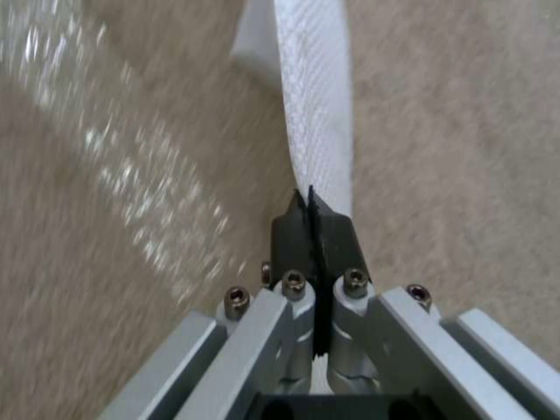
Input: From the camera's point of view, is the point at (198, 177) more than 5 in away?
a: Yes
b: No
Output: a
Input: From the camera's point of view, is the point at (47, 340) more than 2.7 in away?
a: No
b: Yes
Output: b
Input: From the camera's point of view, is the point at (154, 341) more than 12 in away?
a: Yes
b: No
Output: b
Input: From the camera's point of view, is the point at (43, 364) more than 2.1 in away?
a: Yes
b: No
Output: a
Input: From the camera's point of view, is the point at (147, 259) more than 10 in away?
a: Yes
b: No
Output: b
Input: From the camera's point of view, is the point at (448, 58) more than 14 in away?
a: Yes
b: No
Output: b
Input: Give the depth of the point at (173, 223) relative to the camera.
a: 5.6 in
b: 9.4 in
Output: a
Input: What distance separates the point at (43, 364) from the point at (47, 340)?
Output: 0.3 in
